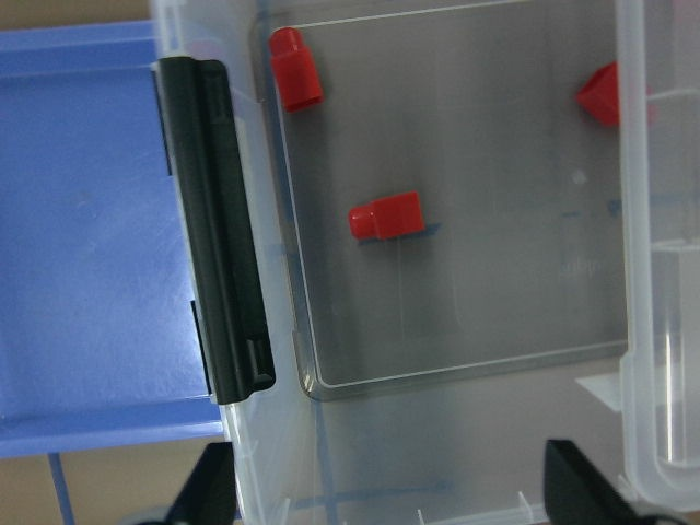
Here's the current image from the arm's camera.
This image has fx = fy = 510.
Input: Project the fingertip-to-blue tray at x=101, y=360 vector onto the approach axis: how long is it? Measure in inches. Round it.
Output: About 11 in.
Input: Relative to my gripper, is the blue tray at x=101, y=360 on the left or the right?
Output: Left.
